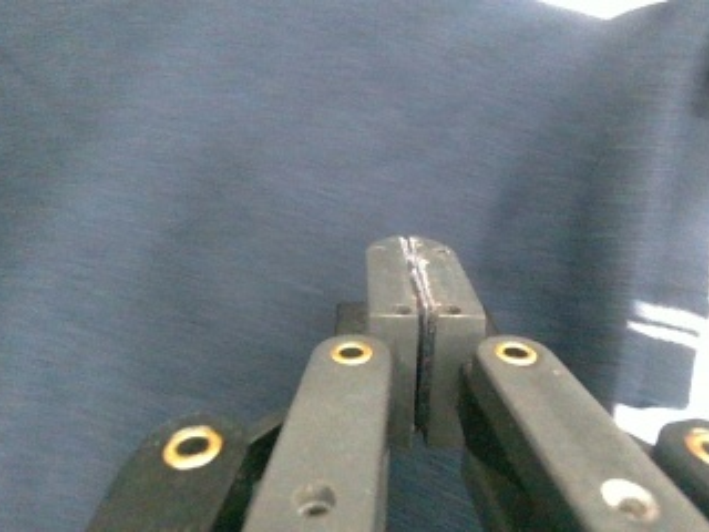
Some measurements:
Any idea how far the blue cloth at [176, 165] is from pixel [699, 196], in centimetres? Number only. 18.1
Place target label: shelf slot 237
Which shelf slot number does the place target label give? The label gives shelf slot 237.
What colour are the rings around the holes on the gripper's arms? The rings are gold.
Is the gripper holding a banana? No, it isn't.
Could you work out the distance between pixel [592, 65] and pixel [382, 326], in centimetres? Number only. 15.3
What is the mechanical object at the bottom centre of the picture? It is a robot gripper with its two fingers closed together.
